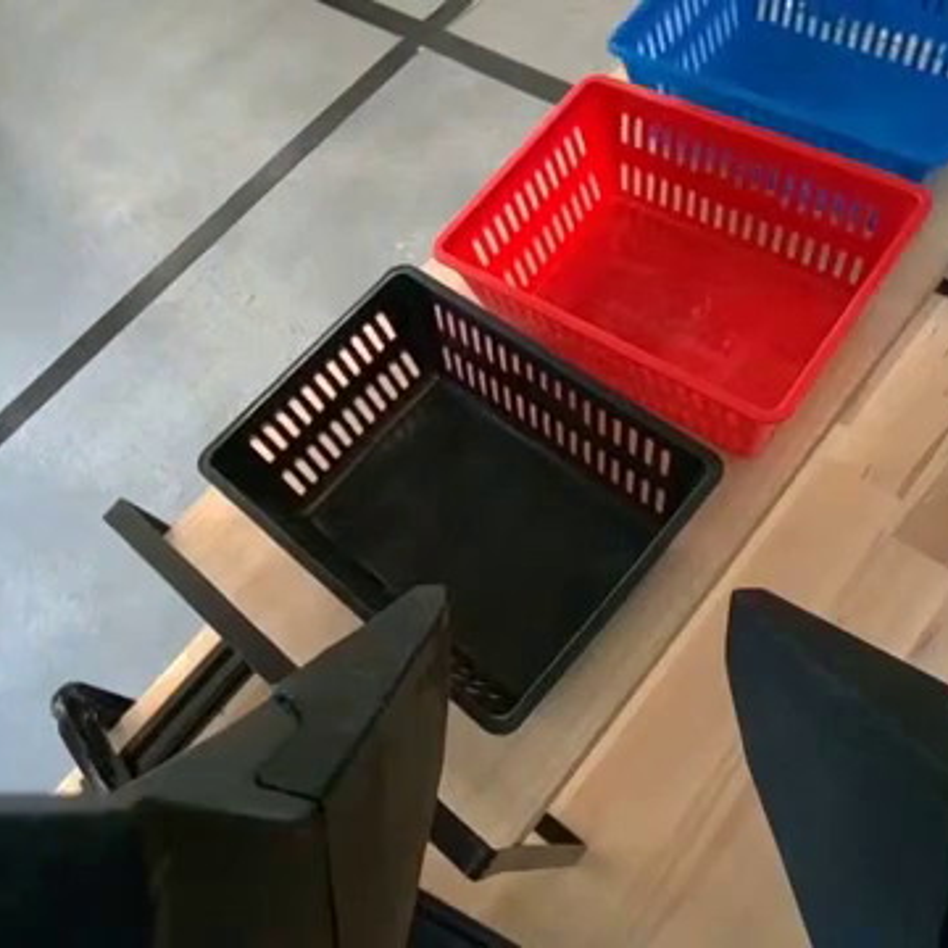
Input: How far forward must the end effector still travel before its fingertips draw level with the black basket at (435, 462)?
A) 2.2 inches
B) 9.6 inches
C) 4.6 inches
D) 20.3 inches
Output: B) 9.6 inches
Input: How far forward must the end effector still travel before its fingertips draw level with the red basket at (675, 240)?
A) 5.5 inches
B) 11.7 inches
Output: B) 11.7 inches
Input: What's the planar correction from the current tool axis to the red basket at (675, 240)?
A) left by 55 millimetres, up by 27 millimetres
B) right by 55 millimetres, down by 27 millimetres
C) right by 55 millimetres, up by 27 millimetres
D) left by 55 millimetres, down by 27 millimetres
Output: C) right by 55 millimetres, up by 27 millimetres
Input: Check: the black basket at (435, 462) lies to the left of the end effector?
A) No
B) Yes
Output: B) Yes
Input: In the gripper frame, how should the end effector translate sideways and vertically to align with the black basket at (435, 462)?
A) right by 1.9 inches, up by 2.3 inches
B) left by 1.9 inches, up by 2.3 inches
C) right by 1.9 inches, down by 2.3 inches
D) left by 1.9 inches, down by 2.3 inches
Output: D) left by 1.9 inches, down by 2.3 inches
